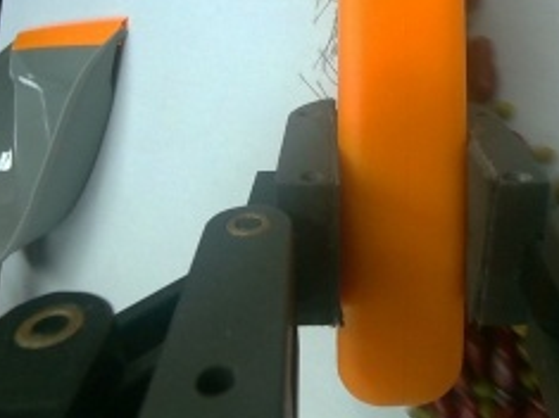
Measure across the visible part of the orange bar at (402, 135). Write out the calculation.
Actual size ≈ 2.1 cm
Edges: (338, 135), (465, 135)
Apparent size = 465 − 338 = 127 px
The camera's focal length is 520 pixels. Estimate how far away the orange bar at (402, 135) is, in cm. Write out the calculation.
Distance from the camera = focal length × actual size ÷ apparent size = 520 × 2.1 ÷ 127 = 8.6 cm
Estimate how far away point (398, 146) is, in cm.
8.6
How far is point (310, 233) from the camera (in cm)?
7.9
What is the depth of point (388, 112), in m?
0.085
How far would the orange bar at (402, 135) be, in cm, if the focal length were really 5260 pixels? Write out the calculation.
Distance from the camera = focal length × actual size ÷ apparent size = 5260 × 2.1 ÷ 127 = 87.0 cm
